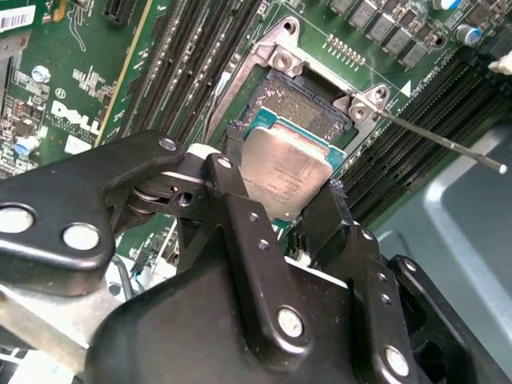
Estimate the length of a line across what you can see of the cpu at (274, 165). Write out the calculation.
Actual span ≈ 4.2 cm
Edges: (241, 145), (318, 191)
Apparent span = √((318 - 241)² + (191 - 145)²) = 90 px
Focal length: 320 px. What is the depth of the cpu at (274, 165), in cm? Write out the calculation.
Depth = focal length · actual span / apparent span = 320 · 4.2 / 90 = 14.9 cm
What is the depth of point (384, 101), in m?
0.159
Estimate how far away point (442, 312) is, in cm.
9.5
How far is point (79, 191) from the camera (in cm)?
6.8
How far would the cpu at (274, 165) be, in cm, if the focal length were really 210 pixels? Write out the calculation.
Depth = focal length · actual span / apparent span = 210 · 4.2 / 90 = 9.8 cm
